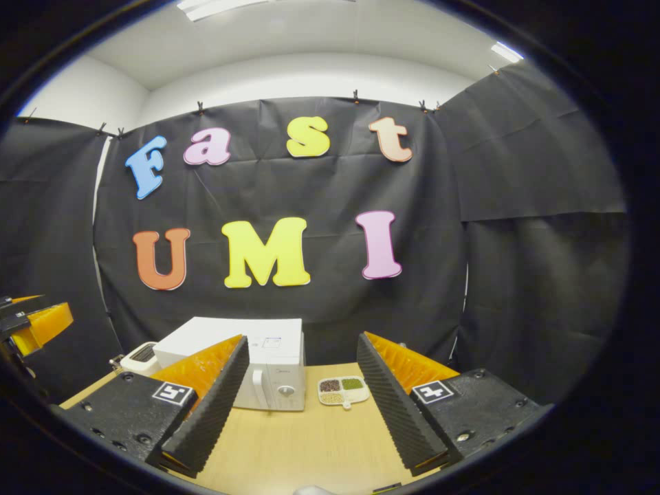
Say the depth of the white microwave at (276, 372). A rough figure will do.
=> Maybe 431 millimeters.
Pixel (255, 156): more than 1000 millimeters from the lens or not?
=> no
If you measured straight from the white microwave at (276, 372) to pixel (223, 304) with a ruler, what would you get? A rough figure will do.
=> My estimate is 488 millimeters.
From this vantage point, how far off is the small white appliance at (141, 356)? A rough figure will do.
=> The small white appliance at (141, 356) sits about 405 millimeters away.
Give me the depth of pixel (223, 304). A rough figure will do.
=> The camera is 794 millimeters from pixel (223, 304).
Camera distance of pixel (134, 125)? A rough figure will do.
=> Depth: 608 millimeters.
I want to know how far pixel (333, 352) is from the camera. A rough figure will do.
=> The camera is 862 millimeters from pixel (333, 352).
Let me know whether pixel (328, 361) is farther from the camera than 400 millimeters.
=> yes
